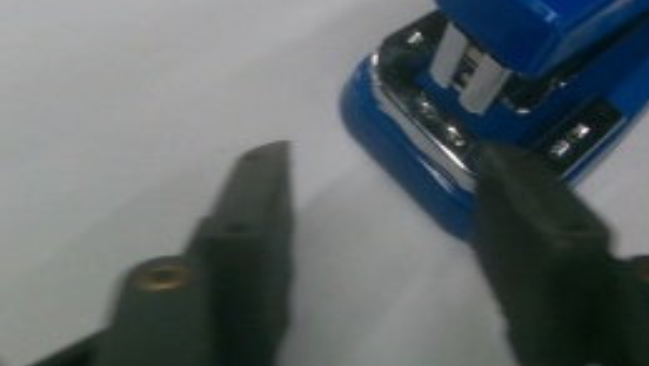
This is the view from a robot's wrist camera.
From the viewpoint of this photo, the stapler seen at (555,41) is 92 millimeters away.
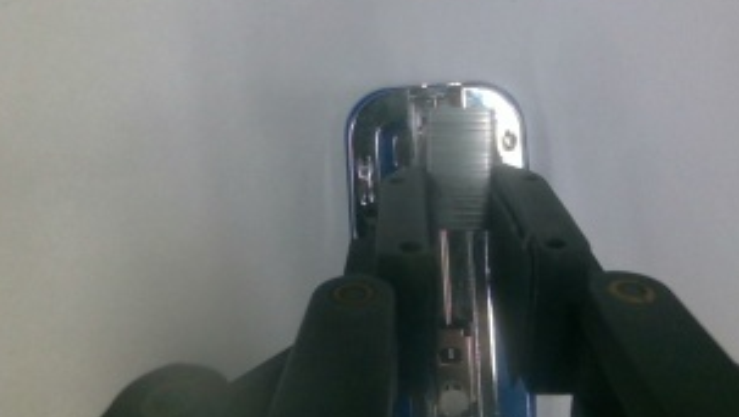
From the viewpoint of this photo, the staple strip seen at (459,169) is 100 millimeters away.
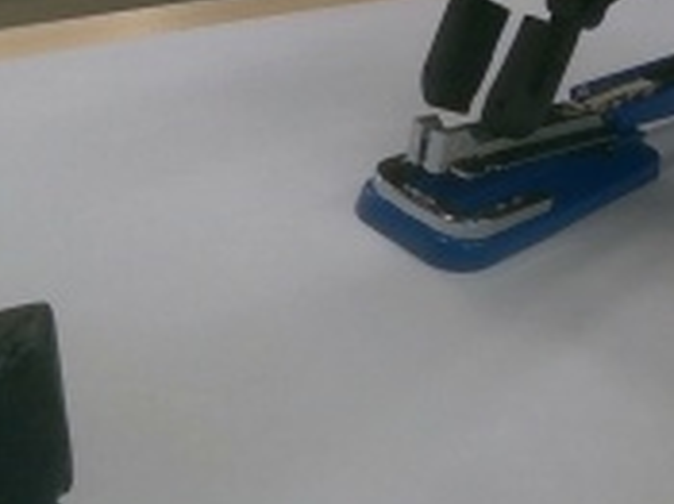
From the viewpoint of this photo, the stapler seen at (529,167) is 303 millimeters away.
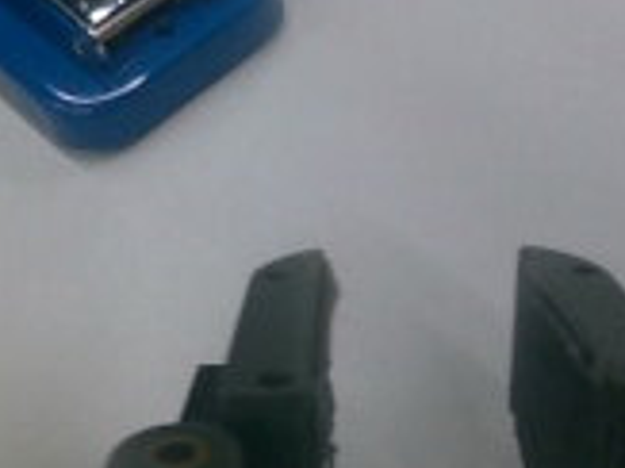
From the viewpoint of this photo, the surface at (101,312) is 133 millimeters away.
